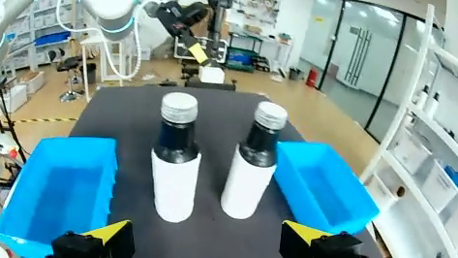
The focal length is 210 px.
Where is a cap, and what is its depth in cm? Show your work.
Pixel: (179, 106)
Edge pixels: (161, 108), (197, 108)
Size in the image = 197 - 161 = 36 px
True size ≈ 3.9 cm
Depth = focal length * true size / size in the image = 210 * 3.9 / 36 = 22.8 cm
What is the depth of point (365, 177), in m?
1.311
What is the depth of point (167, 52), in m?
3.627
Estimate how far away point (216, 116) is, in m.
0.615
